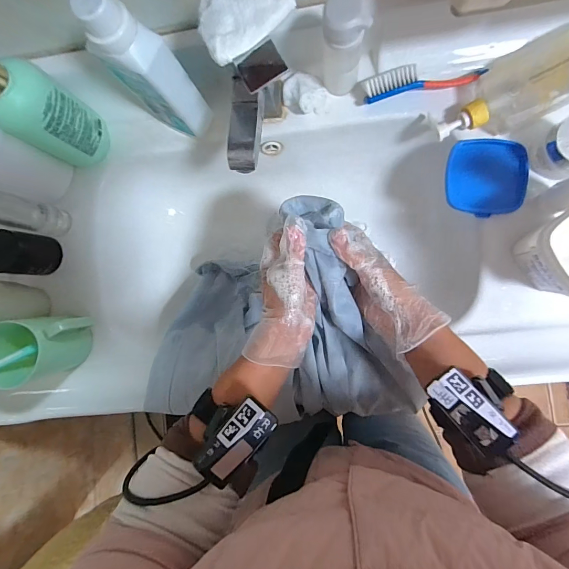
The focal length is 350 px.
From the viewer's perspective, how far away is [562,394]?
46.95 inches

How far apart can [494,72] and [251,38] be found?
30.9 cm

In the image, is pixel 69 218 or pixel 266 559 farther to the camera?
pixel 69 218

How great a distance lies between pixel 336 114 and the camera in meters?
0.469

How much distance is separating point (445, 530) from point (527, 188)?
40.4 cm

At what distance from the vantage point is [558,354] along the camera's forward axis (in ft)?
1.374

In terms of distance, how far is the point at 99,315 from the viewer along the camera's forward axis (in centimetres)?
51.5

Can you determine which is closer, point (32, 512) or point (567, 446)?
point (567, 446)

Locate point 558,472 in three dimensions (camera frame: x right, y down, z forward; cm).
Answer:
(21.6, 14.7, 27.4)

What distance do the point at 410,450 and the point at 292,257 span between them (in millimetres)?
344

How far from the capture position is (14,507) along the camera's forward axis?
1.850ft

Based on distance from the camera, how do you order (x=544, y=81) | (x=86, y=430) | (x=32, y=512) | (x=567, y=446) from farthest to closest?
(x=86, y=430)
(x=32, y=512)
(x=544, y=81)
(x=567, y=446)

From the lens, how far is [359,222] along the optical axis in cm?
58.5

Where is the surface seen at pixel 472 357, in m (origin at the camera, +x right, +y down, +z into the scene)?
(0.181, 0.069, 0.334)

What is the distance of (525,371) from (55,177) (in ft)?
2.189

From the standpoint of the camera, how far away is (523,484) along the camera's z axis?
0.280m

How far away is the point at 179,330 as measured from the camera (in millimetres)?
507

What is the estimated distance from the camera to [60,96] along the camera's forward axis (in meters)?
0.399

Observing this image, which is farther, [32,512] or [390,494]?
[32,512]

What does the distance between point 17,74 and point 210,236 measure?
32.0cm

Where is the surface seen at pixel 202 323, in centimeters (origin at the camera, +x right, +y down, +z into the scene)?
(-12.0, 5.6, 51.5)

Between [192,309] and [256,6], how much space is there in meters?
0.382

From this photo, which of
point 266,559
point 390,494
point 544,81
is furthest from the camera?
point 544,81
